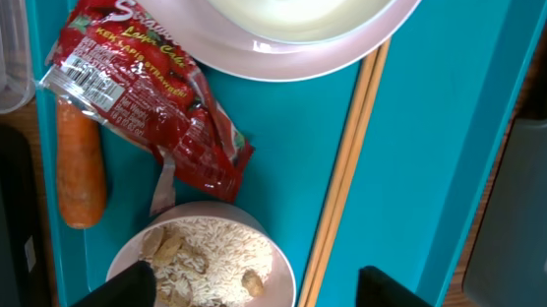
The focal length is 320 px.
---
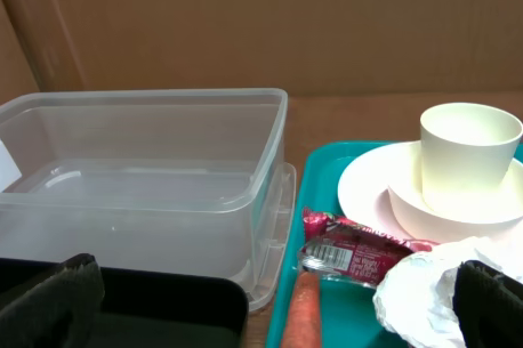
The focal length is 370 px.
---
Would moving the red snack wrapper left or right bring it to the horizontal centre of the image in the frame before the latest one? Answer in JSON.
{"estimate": "right"}
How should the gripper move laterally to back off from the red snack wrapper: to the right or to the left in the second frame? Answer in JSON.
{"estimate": "left"}
